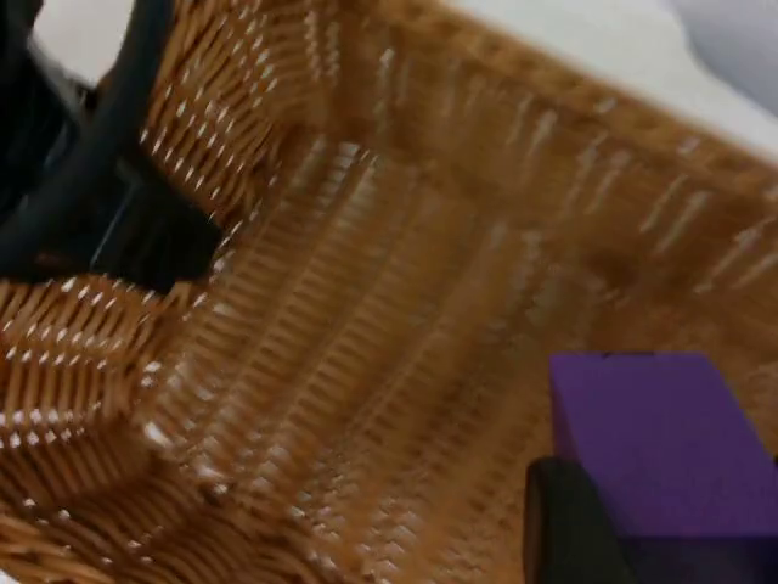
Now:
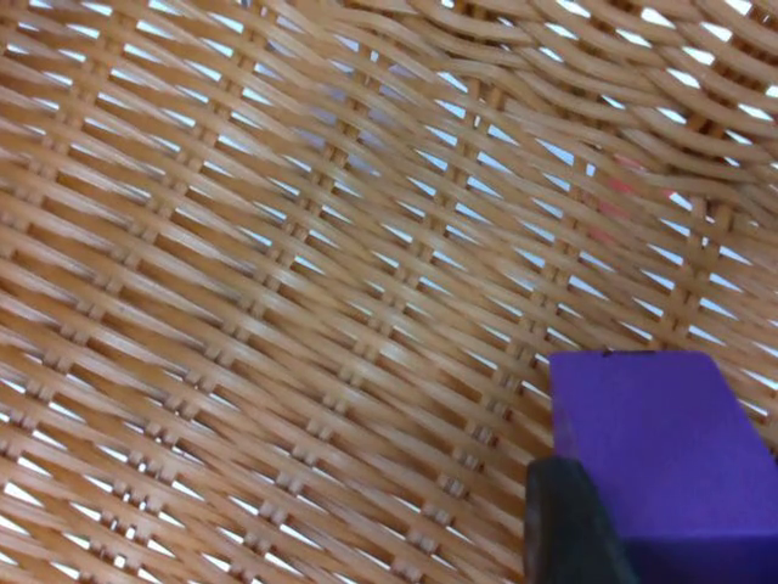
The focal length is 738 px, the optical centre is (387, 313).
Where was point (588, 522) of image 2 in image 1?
on the gripper
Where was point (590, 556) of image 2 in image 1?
on the gripper
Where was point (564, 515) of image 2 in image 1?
on the gripper
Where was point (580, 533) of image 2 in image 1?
on the gripper
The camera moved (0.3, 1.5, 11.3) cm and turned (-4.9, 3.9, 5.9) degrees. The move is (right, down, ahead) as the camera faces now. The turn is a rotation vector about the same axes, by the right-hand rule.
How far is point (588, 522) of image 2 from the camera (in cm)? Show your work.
In image 1: it moves with the camera, so can't triangulate
Depth ≈ 9.3 cm
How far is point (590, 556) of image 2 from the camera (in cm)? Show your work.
In image 1: it moves with the camera, so can't triangulate
Depth ≈ 8.5 cm
